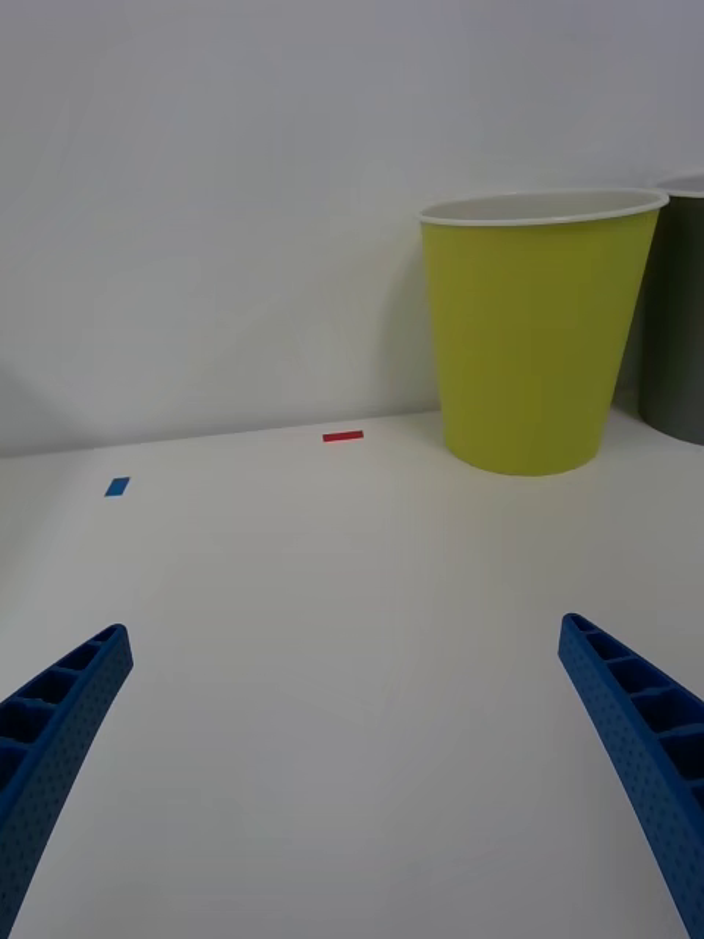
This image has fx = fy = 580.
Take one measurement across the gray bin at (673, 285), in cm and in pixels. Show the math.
Physical size ≈ 25.3 cm
Edges: (671, 181), (671, 435)
Size in the image = 435 - 181 = 254 px
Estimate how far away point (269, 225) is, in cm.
58.2
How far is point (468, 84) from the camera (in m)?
0.532
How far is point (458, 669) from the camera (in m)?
0.348
